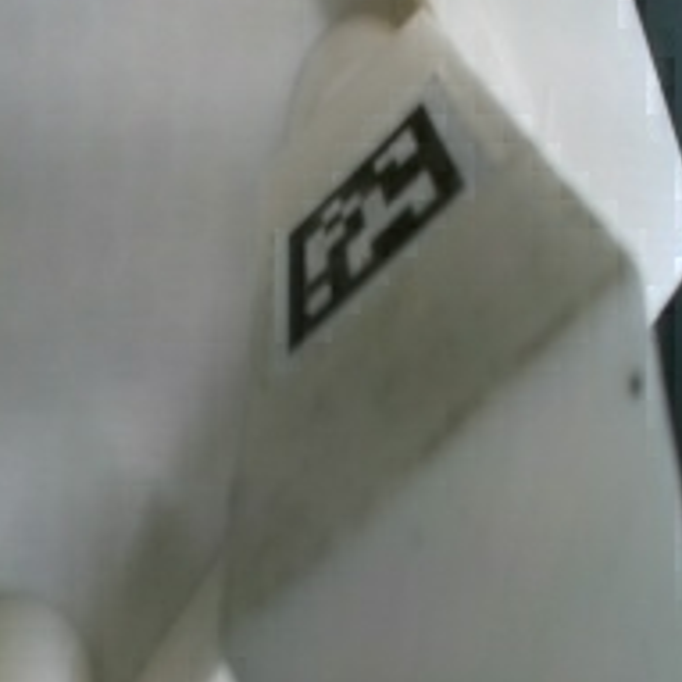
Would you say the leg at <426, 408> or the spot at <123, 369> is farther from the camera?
The spot at <123, 369>
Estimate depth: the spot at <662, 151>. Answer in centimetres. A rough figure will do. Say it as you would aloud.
Ten centimetres
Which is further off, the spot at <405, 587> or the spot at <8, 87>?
The spot at <8, 87>
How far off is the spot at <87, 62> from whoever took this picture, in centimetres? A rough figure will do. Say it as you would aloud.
Eleven centimetres
